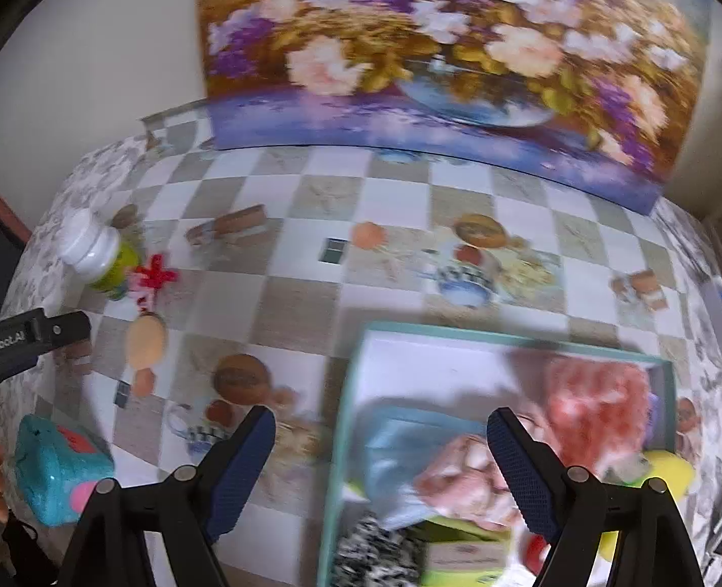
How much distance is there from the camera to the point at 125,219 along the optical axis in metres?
0.312

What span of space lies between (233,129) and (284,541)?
0.421 m

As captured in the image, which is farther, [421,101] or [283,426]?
[421,101]

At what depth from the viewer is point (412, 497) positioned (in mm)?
135

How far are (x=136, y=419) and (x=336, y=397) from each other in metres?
0.186

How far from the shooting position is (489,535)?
128mm

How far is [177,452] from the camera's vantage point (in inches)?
7.62

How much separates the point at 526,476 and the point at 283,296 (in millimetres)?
216

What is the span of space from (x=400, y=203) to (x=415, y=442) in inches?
8.23

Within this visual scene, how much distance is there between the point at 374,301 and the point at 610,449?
20.0 cm

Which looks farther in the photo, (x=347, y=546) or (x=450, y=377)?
(x=450, y=377)

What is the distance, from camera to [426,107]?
277 millimetres

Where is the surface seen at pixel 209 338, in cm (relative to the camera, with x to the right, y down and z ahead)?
(-12.6, 3.5, 23.6)

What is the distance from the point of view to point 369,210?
282 millimetres

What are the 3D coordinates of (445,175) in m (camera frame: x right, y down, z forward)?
(0.086, -0.125, 0.300)

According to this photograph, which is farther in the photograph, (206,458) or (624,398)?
(624,398)

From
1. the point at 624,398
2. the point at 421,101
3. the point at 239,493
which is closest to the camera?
the point at 239,493

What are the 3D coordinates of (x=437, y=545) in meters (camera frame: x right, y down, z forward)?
(0.041, 0.138, 0.126)

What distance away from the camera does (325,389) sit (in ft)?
0.701

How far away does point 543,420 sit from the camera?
0.164 m

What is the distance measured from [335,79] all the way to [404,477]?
1.145 feet

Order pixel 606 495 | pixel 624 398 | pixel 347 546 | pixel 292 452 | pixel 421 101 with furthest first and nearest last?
pixel 421 101, pixel 292 452, pixel 347 546, pixel 624 398, pixel 606 495

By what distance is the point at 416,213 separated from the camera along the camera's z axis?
27.8 centimetres
